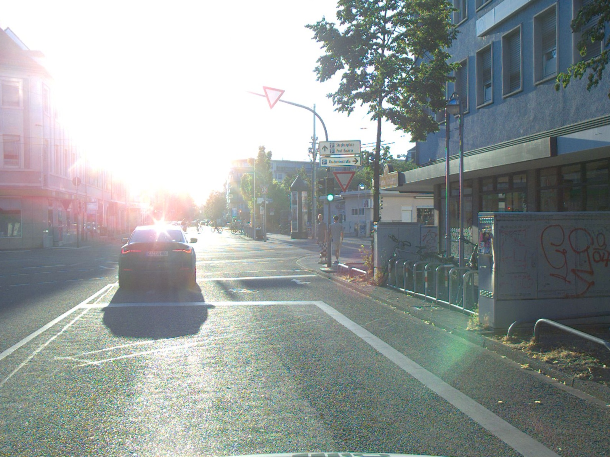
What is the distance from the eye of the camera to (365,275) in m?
16.9

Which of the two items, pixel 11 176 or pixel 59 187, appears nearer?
pixel 11 176

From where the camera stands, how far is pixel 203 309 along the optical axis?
36.9 ft

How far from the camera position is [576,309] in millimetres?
9032

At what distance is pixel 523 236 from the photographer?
29.1ft

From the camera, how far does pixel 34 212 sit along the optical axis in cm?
4048

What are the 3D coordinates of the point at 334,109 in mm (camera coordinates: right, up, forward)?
(786, 2967, 16131)

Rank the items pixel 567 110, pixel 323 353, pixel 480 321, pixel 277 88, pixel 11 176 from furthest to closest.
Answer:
1. pixel 11 176
2. pixel 277 88
3. pixel 567 110
4. pixel 480 321
5. pixel 323 353

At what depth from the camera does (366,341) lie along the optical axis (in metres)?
8.29

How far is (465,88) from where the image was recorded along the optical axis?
21.7m

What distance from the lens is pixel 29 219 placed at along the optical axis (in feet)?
132

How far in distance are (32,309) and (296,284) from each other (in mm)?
6588

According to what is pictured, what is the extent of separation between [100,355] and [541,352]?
5.18 meters

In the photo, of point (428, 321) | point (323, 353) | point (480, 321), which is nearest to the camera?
point (323, 353)

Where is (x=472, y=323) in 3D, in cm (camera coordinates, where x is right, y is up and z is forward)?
(244, -131, 893)

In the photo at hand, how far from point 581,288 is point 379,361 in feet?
12.5

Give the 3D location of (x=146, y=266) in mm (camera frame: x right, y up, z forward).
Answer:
(-3601, -822, 14027)

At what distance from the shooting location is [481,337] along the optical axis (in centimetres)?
833

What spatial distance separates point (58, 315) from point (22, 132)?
33292 millimetres

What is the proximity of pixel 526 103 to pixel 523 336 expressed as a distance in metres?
10.8

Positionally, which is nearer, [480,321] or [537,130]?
[480,321]

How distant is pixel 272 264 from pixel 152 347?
15.8m

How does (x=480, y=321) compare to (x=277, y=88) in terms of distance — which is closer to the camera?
(x=480, y=321)
